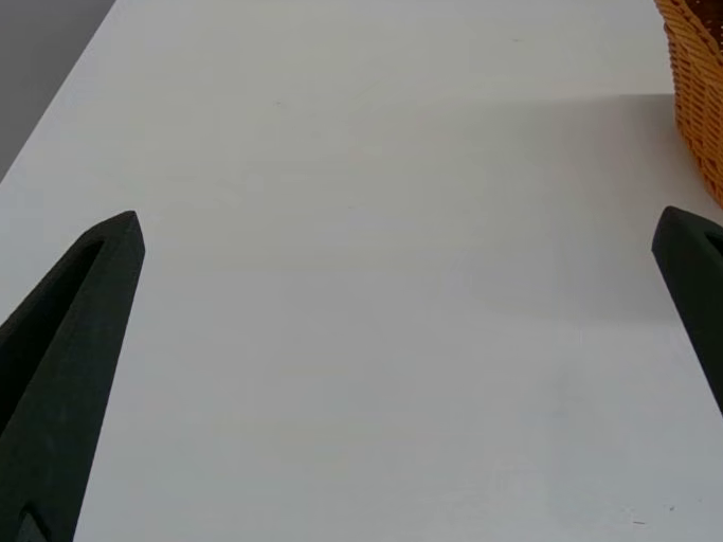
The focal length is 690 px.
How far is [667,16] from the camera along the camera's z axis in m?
0.44

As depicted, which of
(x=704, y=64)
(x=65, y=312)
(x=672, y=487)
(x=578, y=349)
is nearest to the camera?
(x=65, y=312)

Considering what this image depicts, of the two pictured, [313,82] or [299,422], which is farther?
[313,82]

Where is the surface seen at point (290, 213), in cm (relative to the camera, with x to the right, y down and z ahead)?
(-4.4, -3.6, 42.1)

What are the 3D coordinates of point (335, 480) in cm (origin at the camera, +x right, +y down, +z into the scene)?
(-1.2, 9.0, 29.6)

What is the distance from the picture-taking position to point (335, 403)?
1.062ft

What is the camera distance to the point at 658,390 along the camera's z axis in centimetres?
32.9

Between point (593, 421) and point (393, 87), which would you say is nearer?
point (593, 421)

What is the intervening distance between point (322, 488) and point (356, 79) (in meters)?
0.34

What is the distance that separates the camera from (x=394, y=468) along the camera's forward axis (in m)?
0.30

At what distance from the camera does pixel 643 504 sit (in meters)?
0.29

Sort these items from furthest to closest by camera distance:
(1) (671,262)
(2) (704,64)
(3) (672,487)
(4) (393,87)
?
(4) (393,87) > (2) (704,64) > (3) (672,487) > (1) (671,262)

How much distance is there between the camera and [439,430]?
1.031 ft

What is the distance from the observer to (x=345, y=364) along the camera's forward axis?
340mm

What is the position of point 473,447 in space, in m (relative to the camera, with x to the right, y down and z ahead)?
(0.050, 0.079, 0.308)

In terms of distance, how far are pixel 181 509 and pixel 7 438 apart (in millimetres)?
231

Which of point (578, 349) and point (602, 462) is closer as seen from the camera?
point (602, 462)

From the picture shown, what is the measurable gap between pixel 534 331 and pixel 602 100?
0.24m

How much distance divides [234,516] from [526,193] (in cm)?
26.6

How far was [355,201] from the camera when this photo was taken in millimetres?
429

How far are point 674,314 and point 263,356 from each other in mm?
217

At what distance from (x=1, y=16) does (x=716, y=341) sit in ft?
2.62

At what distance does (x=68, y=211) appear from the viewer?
423 millimetres
